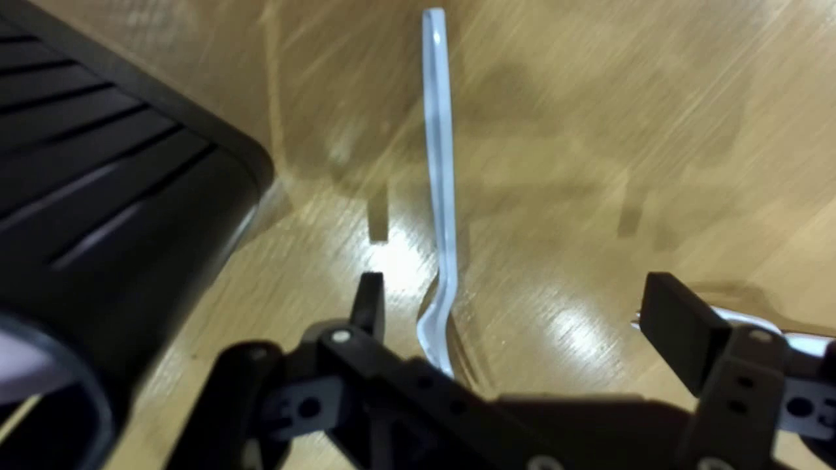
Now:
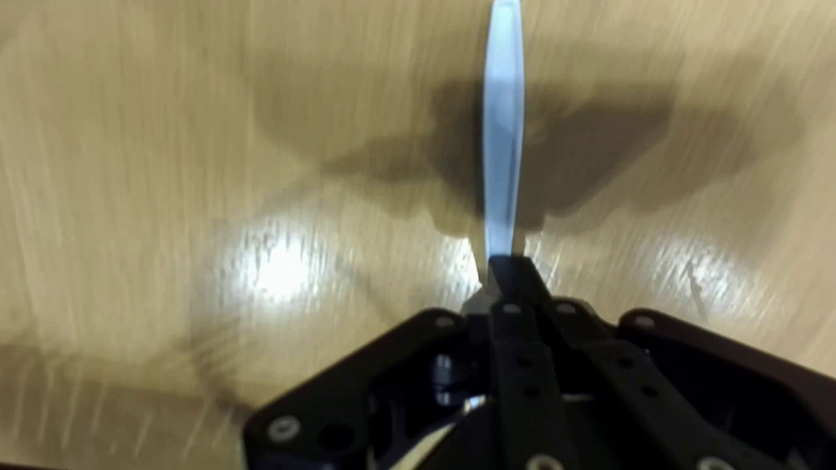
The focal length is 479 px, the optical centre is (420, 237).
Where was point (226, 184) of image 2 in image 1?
out of view
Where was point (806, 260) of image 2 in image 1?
out of view
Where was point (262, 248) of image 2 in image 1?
out of view
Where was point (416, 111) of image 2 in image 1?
out of view
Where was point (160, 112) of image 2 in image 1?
out of view
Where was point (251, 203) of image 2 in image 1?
out of view
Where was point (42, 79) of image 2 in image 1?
out of view
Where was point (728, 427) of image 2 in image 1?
on the gripper
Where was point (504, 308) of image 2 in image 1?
on the gripper
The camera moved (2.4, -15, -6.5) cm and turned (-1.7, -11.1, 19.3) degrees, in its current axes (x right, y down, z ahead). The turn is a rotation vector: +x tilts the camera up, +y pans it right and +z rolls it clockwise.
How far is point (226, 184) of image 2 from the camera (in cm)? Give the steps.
In image 1: out of view, so can't triangulate
Depth ≈ 15.7 cm
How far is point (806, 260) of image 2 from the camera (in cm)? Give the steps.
In image 1: out of view, so can't triangulate
Depth ≈ 17.6 cm
